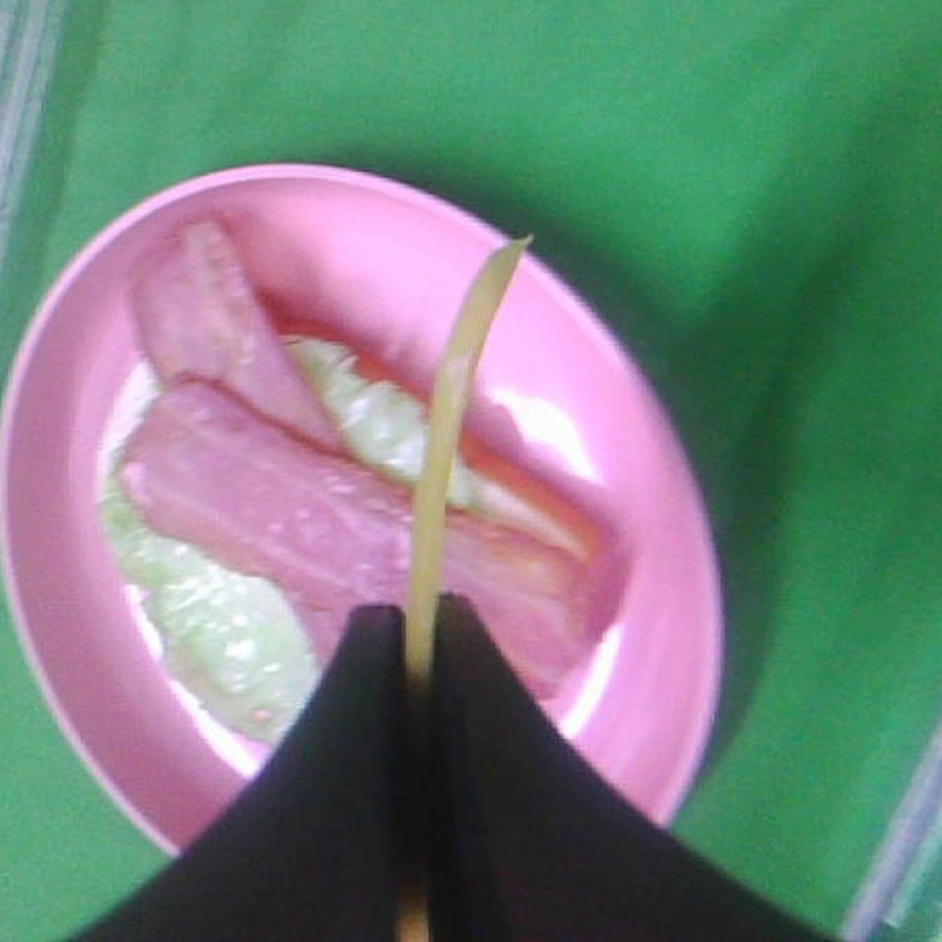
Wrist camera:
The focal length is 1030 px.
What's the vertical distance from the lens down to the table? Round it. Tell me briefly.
It's 26 cm up.
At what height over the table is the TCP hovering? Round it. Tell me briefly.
I'd estimate 16 cm.
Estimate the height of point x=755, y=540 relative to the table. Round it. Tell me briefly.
It's 0 cm up.
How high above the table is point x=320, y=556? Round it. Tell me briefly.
Its height is 3 cm.
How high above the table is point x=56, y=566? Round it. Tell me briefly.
It's 2 cm up.
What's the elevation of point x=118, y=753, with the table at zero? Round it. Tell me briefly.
Its height is 3 cm.
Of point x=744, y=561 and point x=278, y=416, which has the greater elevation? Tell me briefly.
Point x=278, y=416 is higher.
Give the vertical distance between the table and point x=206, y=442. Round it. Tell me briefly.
Its height is 3 cm.
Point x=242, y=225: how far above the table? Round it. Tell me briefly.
Its height is 2 cm.
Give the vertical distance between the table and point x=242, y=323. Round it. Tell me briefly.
Its height is 3 cm.
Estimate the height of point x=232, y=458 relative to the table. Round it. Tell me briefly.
Its height is 3 cm.
